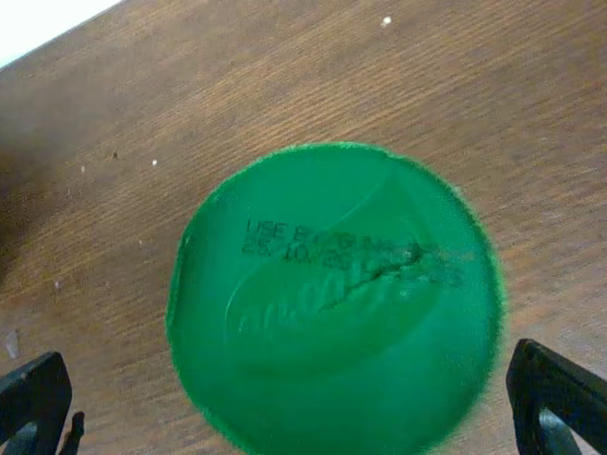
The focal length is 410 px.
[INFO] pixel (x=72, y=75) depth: 9 inches
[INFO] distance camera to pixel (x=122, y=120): 8 inches
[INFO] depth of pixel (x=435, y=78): 7 inches
